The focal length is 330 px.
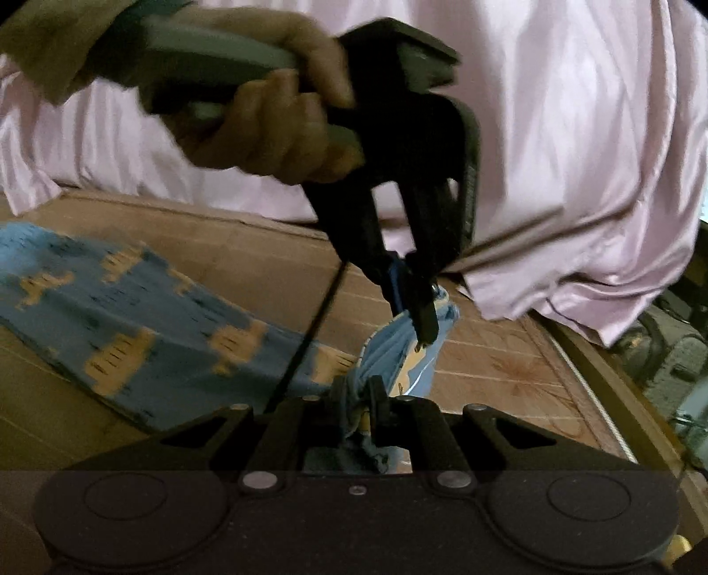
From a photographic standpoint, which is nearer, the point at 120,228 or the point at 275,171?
the point at 275,171

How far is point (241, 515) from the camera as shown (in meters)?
0.04

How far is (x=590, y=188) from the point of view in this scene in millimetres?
359

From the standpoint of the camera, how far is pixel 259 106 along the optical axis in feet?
0.33

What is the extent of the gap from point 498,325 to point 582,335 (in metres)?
0.14

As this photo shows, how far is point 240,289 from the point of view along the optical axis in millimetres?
345

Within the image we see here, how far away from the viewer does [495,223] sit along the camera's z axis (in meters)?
0.39

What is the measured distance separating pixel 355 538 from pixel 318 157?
131 mm

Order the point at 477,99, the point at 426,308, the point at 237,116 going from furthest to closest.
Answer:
1. the point at 477,99
2. the point at 426,308
3. the point at 237,116

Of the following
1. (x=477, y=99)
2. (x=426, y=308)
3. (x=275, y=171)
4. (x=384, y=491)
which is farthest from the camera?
(x=477, y=99)

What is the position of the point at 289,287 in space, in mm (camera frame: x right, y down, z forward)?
(-81, -20, 377)

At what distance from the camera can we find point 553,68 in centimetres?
29.1

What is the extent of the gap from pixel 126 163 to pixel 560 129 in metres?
0.72

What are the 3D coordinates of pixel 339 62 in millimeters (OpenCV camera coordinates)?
(-9, -102, 111)

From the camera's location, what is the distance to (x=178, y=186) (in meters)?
0.49

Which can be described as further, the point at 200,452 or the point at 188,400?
the point at 188,400

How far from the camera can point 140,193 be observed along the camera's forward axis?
1.596ft

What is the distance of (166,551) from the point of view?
0.03 meters

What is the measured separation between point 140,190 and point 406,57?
0.57 metres

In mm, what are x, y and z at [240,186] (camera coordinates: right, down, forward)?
(-206, -204, 520)

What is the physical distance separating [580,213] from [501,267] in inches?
5.93

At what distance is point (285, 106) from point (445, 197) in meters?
0.08

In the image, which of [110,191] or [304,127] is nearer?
[304,127]
